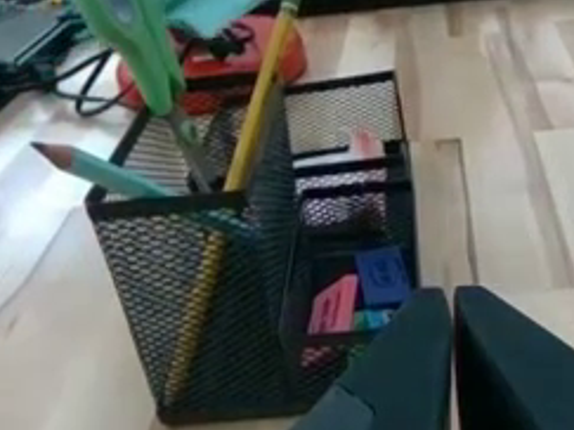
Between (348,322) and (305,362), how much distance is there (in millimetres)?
24

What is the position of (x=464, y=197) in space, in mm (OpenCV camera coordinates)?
(96, -10, 405)

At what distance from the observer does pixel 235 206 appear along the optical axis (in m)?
0.26

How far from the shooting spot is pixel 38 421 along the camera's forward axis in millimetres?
326

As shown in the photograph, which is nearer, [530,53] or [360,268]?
[360,268]

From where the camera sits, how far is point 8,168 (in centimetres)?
52.2

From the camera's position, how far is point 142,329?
11.31 inches

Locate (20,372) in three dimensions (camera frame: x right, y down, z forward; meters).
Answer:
(-0.116, 0.069, 0.355)

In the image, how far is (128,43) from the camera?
296mm

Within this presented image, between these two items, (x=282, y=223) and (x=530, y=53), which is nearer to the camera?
(x=282, y=223)

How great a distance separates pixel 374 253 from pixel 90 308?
14.3 cm

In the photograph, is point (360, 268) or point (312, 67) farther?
point (312, 67)

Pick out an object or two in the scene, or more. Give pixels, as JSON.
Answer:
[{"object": "yellow pencil", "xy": [251, 121]}]

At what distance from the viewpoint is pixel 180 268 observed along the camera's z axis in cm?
27.3

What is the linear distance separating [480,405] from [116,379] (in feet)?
0.91

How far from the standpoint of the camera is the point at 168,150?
13.14 inches

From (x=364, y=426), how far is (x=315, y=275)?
11.05 inches

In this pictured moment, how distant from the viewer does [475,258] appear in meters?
0.36
